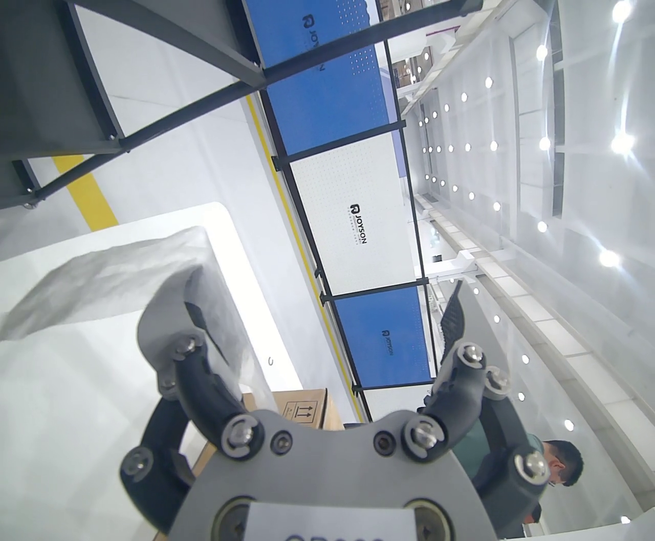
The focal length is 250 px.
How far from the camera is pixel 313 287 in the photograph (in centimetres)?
260.2

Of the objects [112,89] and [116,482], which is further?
[112,89]

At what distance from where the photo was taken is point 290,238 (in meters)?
2.233

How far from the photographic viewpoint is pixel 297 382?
24.17 inches

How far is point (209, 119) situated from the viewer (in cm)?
139.6

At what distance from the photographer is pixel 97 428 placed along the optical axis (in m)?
0.214

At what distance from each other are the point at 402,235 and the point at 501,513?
238.2cm

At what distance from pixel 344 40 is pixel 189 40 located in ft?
0.794

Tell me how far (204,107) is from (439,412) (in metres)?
0.566

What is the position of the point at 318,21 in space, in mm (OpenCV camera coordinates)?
(-112, -1830, 1685)

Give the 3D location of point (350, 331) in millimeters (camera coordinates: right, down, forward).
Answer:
(209, 725, 2931)

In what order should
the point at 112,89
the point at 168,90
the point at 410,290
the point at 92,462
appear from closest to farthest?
the point at 92,462, the point at 112,89, the point at 168,90, the point at 410,290

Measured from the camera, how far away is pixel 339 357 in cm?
298.1

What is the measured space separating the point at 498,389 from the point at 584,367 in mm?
6224

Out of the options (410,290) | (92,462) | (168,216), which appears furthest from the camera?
(410,290)

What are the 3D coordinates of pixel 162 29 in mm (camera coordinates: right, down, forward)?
(-154, -217, 200)

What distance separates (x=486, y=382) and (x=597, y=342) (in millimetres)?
6410

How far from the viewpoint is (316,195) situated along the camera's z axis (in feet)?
7.433

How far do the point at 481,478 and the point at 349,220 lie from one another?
7.651ft

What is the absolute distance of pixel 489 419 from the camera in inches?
2.92

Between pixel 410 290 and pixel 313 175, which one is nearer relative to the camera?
pixel 313 175

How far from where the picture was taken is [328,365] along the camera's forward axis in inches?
103.24

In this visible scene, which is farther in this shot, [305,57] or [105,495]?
[305,57]
